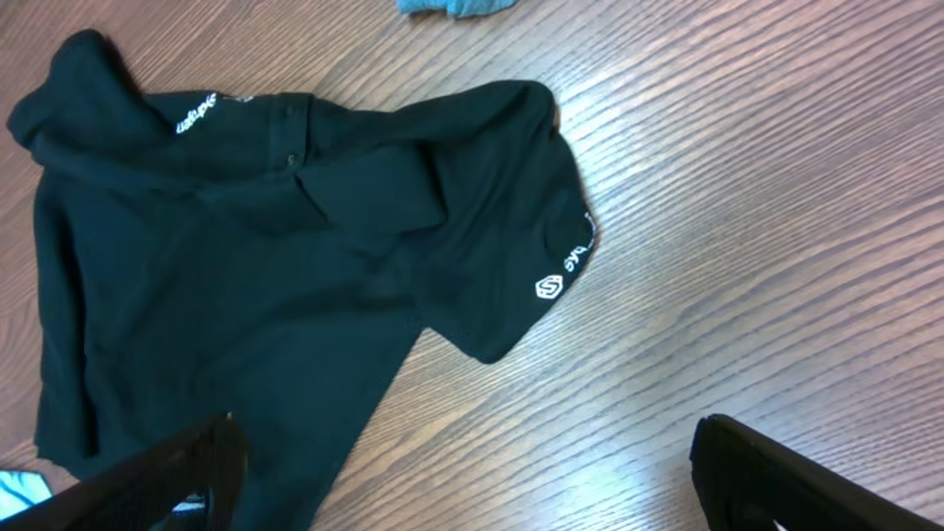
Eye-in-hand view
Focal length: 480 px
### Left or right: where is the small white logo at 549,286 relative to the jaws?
right

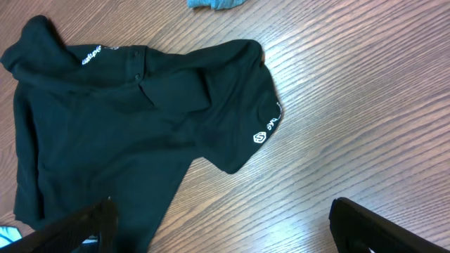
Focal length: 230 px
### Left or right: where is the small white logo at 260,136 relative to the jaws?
right

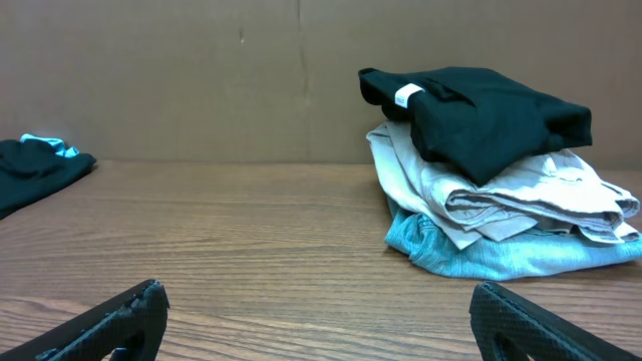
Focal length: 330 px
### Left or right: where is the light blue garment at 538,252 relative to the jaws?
right

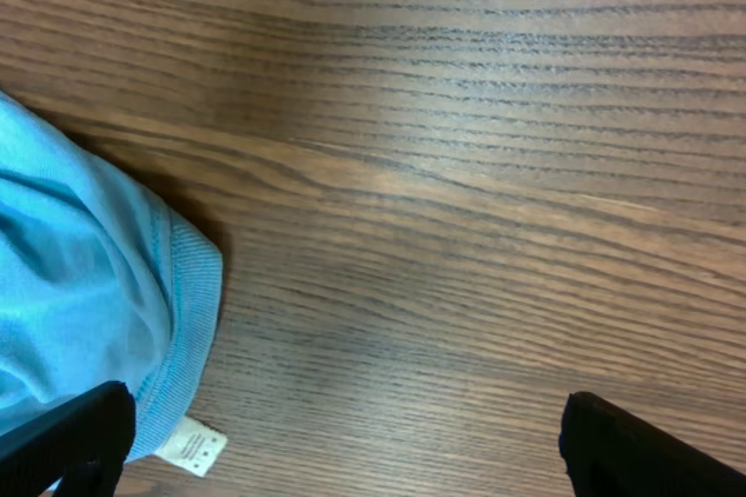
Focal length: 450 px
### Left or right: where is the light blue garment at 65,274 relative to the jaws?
left

